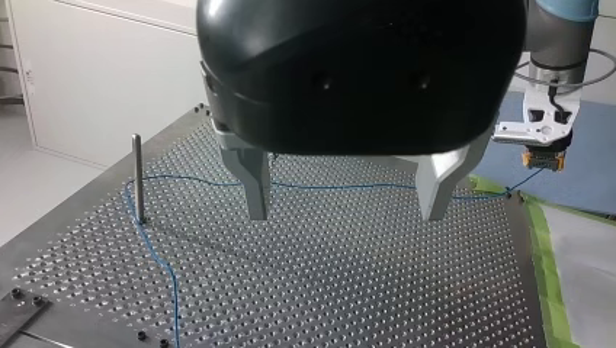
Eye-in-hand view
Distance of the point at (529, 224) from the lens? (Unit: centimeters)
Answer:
92.9 centimeters.
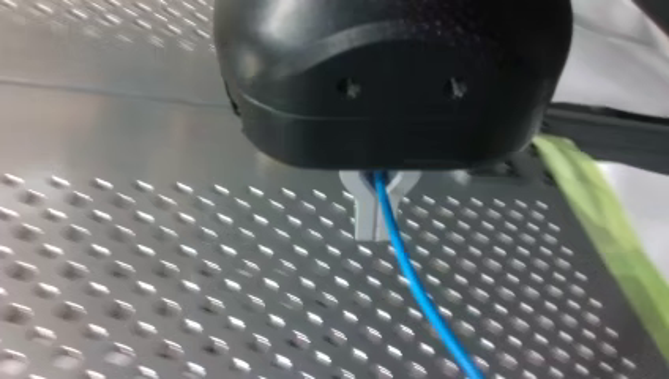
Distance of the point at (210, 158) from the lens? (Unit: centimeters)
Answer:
28.7 centimeters.
